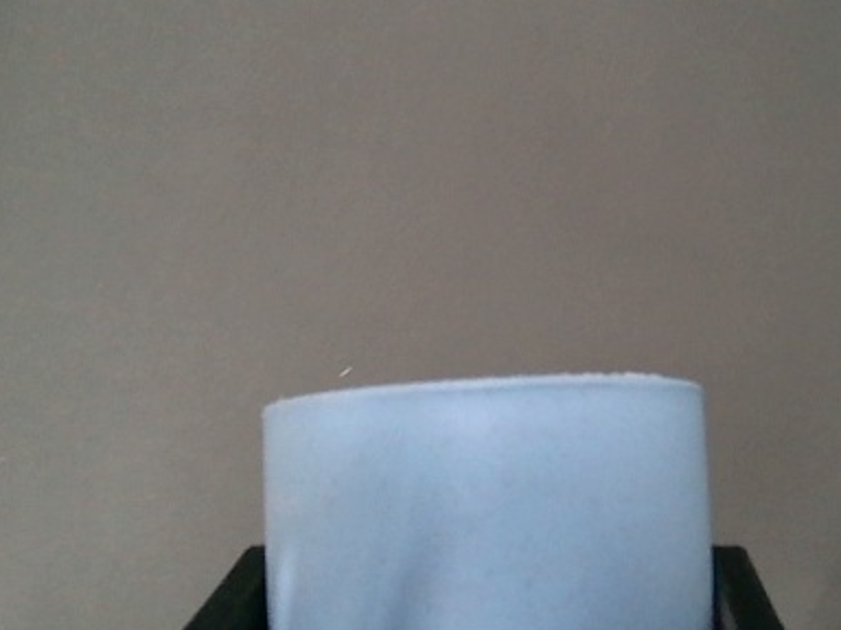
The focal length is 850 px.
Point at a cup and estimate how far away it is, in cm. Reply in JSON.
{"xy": [489, 543], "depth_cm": 10.3}
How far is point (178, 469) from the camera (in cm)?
51.2
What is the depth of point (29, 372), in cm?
49.0
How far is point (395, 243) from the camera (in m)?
0.495
